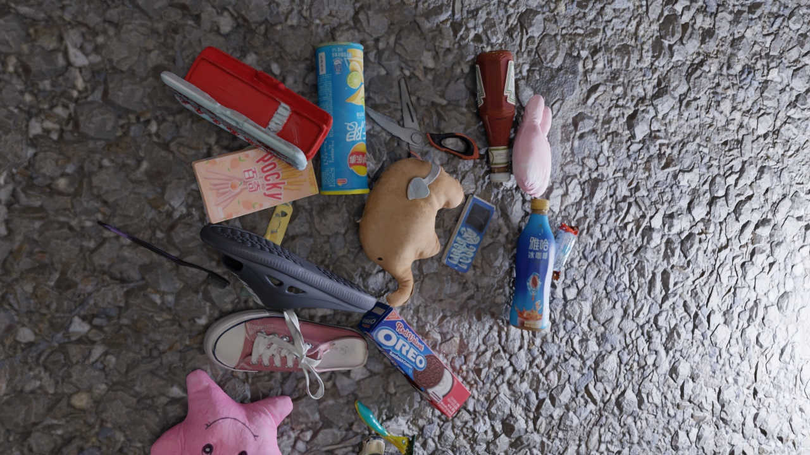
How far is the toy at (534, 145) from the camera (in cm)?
94.8
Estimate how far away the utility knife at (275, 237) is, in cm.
84.0
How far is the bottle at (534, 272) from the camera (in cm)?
97.4
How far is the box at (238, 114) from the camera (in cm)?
74.7
